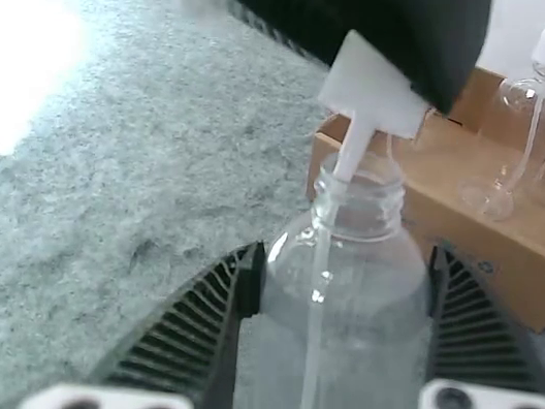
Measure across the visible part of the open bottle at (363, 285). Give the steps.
Actual span ≈ 4.2 cm
Edge pixels: (265, 275), (428, 292)
Span in pixels = √((428 − 265)² + (292 − 275)²) = 164 px
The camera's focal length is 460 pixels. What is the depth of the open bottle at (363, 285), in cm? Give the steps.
Depth = focal length × actual span ÷ span in pixels = 460 × 4.2 ÷ 164 = 11.8 cm
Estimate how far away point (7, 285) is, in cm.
23.7
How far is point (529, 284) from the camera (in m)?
0.23
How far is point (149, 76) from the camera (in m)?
0.40
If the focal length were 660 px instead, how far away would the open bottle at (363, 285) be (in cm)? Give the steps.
Depth = focal length × actual span ÷ span in pixels = 660 × 4.2 ÷ 164 = 16.9 cm
